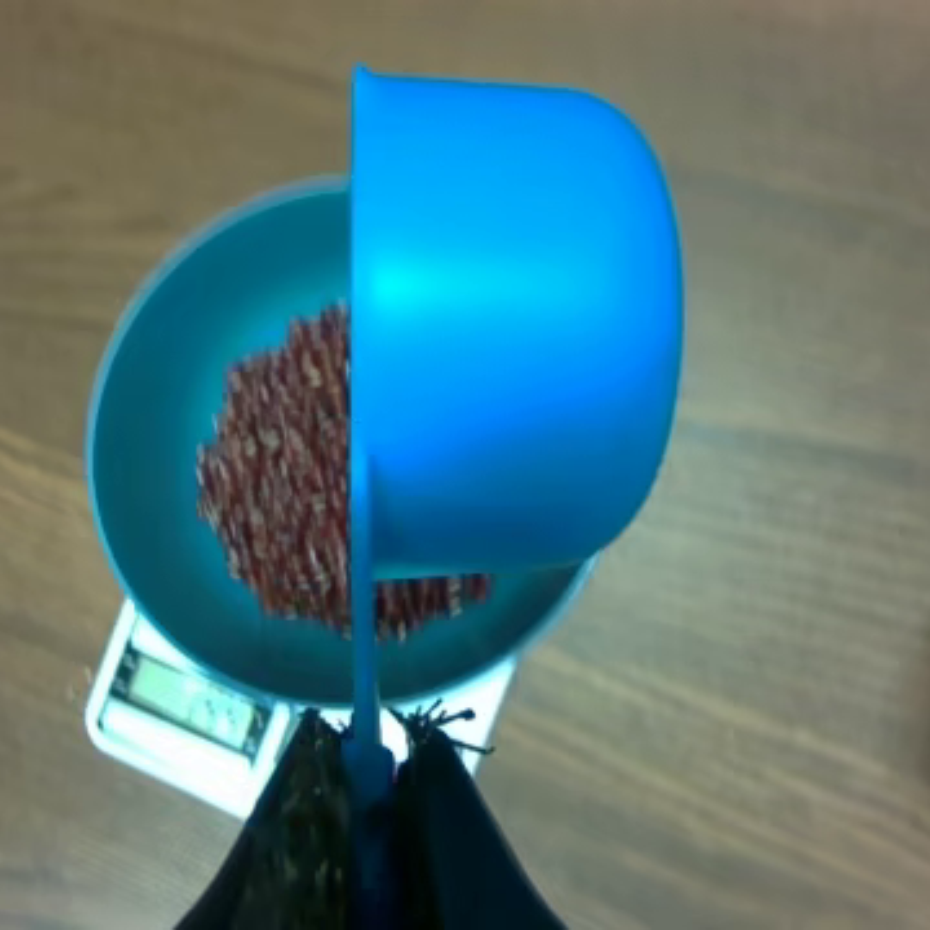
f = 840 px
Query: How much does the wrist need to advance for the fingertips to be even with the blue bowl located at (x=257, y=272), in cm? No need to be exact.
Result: 23
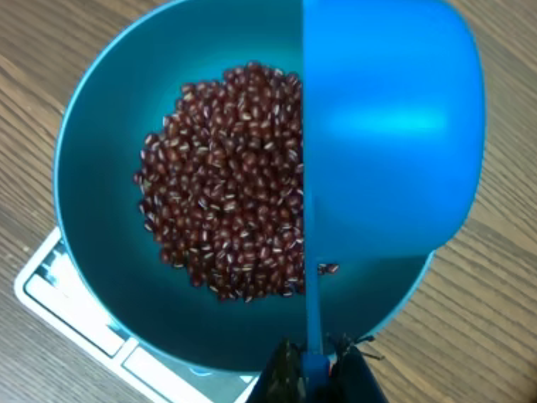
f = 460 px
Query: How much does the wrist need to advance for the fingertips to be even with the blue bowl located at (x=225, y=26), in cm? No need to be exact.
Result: 16
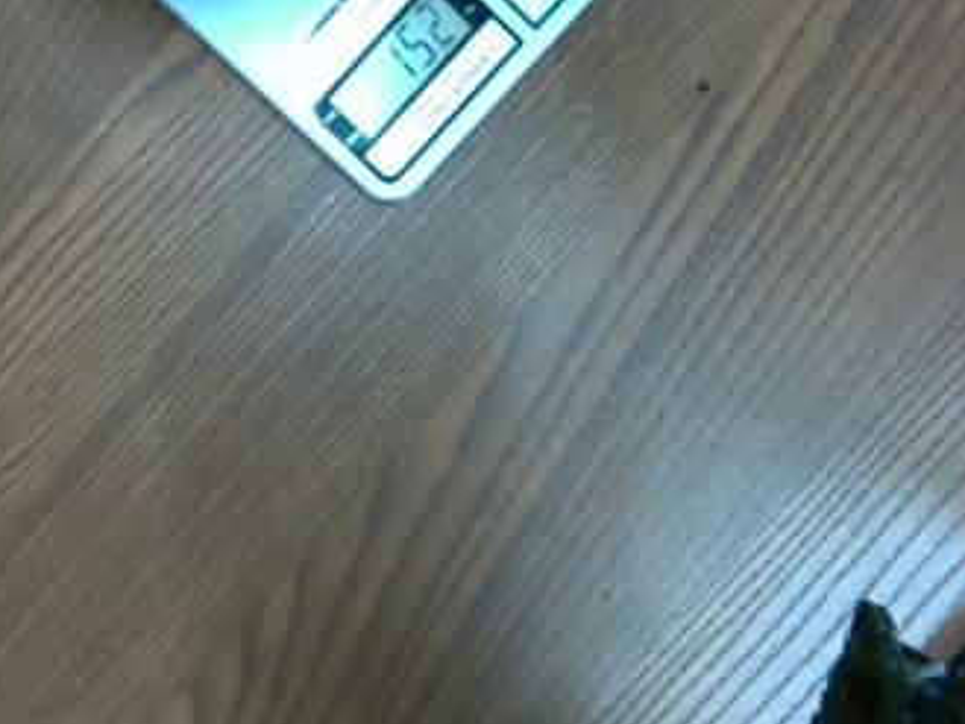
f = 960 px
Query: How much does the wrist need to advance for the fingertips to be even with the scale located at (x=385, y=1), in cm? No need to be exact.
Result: 27
